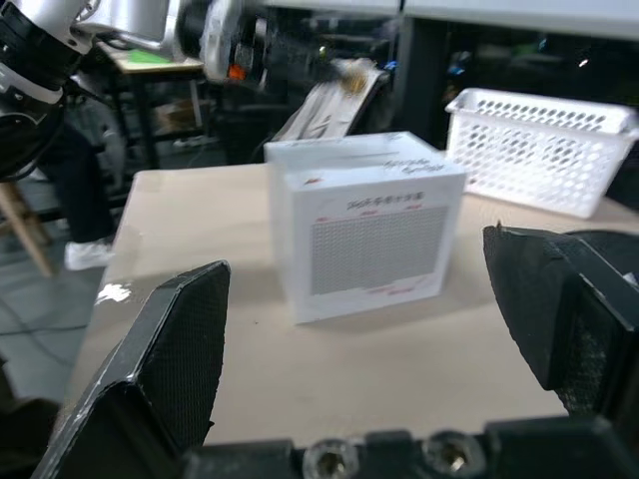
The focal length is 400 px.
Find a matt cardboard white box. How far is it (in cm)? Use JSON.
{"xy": [364, 207], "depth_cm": 34.0}
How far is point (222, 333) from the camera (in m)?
0.10
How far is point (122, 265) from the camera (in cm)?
44.6
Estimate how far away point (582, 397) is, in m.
0.07
